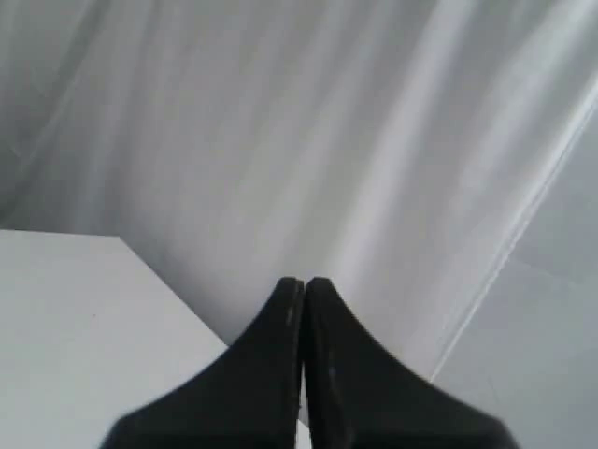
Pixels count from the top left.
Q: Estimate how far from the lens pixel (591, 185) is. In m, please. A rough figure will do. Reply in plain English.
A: Pixel (591, 185) lies at roughly 0.63 m from the camera.
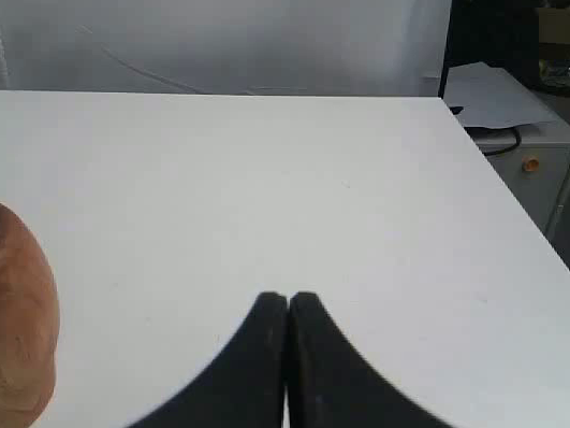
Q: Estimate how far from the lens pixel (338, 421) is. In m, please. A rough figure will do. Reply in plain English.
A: Pixel (338, 421) lies at roughly 0.07 m from the camera.
